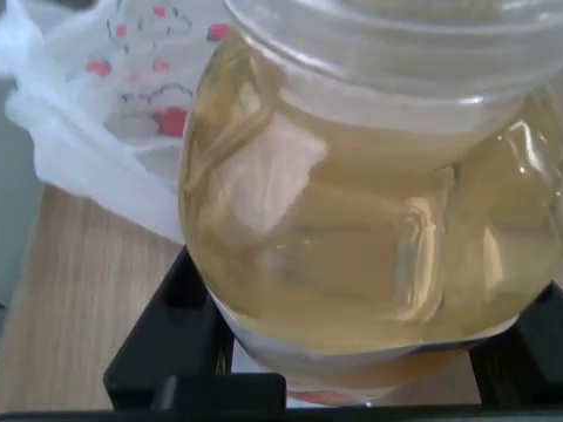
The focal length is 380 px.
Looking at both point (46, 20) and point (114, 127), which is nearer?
point (46, 20)

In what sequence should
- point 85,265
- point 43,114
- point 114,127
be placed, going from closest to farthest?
1. point 43,114
2. point 85,265
3. point 114,127

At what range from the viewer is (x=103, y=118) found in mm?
372

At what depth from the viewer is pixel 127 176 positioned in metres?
0.278

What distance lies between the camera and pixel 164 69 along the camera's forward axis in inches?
15.87

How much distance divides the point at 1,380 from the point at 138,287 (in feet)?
0.329

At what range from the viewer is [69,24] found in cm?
29.8

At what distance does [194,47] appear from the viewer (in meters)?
0.387

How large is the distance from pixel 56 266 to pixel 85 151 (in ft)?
0.344

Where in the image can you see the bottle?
[375,223]

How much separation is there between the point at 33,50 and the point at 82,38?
6.0cm

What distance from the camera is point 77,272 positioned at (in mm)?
313

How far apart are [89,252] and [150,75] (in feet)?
0.619

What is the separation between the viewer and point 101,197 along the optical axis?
0.963 feet

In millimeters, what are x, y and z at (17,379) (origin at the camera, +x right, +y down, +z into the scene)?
(-171, 109, 258)

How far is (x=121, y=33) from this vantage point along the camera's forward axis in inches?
13.81

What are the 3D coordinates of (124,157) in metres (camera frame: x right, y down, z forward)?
(-0.111, -0.038, 0.279)

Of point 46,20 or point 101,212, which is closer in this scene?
point 46,20
